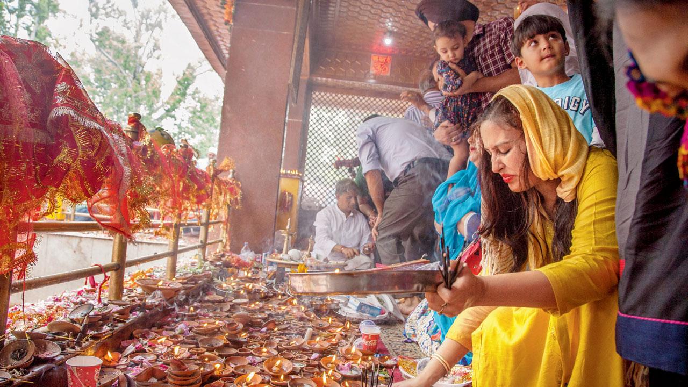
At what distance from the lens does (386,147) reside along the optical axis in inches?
199

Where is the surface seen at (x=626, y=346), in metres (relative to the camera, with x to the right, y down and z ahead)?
(0.76, 0.41, 1.07)

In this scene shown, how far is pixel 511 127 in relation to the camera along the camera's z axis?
1.48m

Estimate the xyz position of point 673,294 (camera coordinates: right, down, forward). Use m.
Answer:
(0.80, 0.25, 0.97)

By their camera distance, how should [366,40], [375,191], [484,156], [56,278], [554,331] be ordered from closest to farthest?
1. [554,331]
2. [484,156]
3. [56,278]
4. [375,191]
5. [366,40]

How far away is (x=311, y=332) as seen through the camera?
2904 mm

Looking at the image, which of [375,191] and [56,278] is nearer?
[56,278]

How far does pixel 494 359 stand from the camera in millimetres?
1562

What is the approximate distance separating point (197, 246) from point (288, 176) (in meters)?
2.91

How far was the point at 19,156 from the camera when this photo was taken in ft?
4.80

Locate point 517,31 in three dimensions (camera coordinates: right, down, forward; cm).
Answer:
(97, -90, 221)

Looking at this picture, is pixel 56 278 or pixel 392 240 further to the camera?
pixel 392 240

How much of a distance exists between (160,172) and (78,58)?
20713 mm

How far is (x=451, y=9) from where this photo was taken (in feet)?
11.7

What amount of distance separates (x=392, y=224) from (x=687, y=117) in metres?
4.25

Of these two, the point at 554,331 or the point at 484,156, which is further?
the point at 484,156

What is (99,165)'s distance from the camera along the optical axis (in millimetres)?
1844

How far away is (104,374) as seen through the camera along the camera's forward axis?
191 cm

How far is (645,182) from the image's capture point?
39.8 inches

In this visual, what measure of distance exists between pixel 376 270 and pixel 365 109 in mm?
9170

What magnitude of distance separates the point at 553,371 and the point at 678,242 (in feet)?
2.23

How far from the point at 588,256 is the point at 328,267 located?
12.2 ft

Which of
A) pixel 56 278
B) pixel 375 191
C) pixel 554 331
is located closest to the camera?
pixel 554 331
